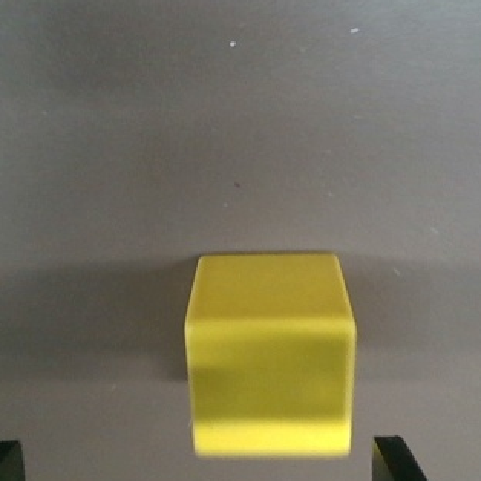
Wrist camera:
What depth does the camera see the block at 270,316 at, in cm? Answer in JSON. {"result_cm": 17.8}
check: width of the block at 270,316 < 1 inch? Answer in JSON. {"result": false}
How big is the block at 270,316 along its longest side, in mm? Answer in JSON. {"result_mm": 70}
